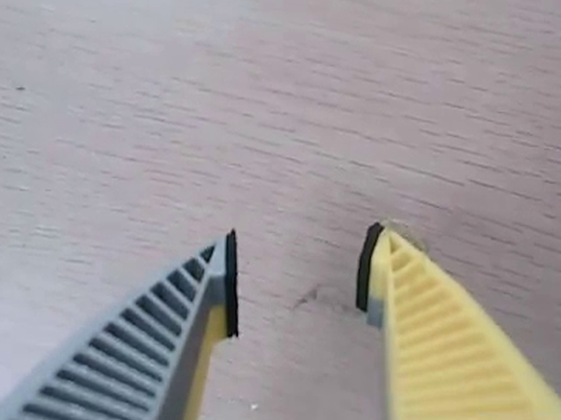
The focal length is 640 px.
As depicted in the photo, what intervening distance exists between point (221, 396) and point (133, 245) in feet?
0.14

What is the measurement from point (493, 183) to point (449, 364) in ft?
0.28

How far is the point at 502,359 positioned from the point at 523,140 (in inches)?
3.51

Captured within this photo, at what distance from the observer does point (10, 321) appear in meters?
0.17

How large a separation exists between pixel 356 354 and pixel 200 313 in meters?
0.07

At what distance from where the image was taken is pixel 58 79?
0.549 feet

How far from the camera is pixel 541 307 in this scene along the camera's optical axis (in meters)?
0.17

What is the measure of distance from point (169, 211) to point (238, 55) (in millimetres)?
45

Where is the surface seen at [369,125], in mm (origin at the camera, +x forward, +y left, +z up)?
(167, -23, 22)

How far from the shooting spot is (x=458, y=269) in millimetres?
166

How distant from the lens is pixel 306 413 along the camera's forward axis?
16.5 cm

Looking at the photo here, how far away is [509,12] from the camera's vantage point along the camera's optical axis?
0.17 m

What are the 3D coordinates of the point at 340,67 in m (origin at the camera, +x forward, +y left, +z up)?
(0.167, -0.016, 0.038)

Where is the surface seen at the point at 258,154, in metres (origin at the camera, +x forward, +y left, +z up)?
(0.167, 0.006, 0.014)

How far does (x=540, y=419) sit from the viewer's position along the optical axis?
0.08m

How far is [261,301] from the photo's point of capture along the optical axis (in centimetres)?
16.6

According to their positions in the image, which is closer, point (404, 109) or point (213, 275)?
point (213, 275)

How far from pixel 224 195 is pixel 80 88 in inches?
1.88

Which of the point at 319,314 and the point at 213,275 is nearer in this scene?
the point at 213,275

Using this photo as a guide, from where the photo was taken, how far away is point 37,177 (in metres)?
0.17

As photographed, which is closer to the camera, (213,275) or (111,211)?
(213,275)
